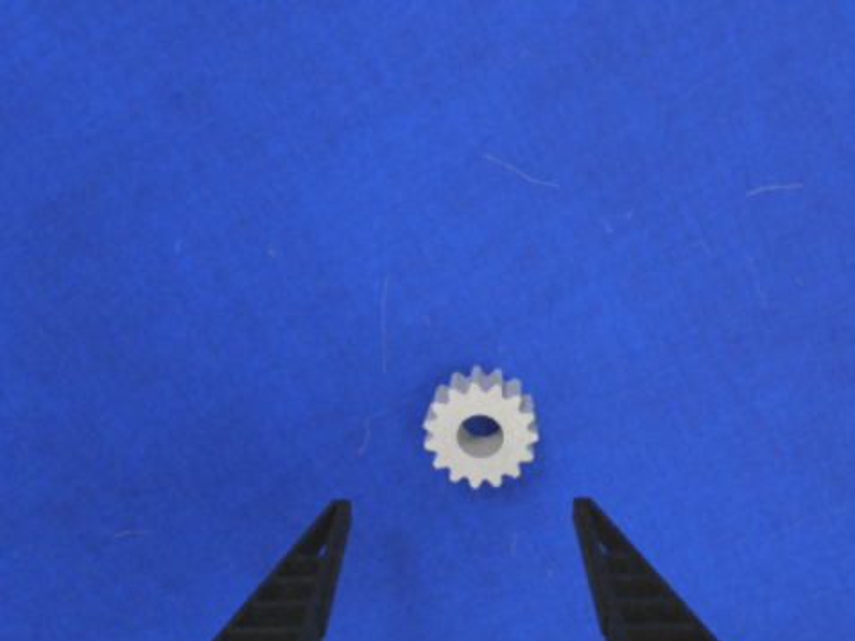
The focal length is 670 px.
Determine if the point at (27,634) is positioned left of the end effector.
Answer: yes
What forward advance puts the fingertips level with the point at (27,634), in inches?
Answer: 1.1in
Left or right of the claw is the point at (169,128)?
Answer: left
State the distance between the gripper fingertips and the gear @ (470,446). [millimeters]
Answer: 19mm
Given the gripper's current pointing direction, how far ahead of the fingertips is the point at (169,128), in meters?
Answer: 0.041m
